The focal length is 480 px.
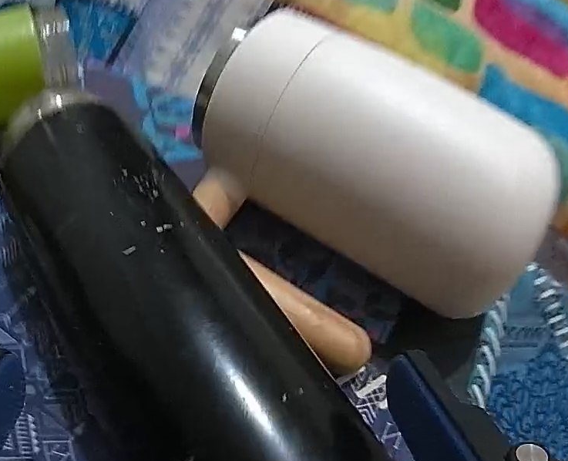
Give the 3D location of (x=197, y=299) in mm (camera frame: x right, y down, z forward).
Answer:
(-21, 17, 116)

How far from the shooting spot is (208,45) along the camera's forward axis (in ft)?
1.418

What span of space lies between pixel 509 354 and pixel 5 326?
0.810 feet

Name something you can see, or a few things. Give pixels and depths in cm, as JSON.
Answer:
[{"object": "white cup", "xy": [381, 159], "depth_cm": 15.9}, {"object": "black cup", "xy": [210, 351], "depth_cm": 10.9}]

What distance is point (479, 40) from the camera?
483 millimetres

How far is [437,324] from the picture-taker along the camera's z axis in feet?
0.651

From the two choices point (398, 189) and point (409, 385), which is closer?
point (409, 385)

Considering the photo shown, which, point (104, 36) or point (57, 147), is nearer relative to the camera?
point (57, 147)

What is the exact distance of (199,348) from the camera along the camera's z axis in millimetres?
110

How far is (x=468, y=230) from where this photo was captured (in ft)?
0.505

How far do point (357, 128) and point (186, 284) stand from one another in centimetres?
8.1

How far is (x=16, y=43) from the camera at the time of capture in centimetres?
19.5

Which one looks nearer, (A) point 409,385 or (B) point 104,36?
(A) point 409,385

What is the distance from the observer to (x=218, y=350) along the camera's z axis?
110mm

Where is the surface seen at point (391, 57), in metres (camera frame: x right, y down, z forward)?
(0.044, -0.067, 0.175)

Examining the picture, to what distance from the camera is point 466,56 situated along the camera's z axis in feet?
1.508

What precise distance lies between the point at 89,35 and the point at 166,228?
39.8 centimetres
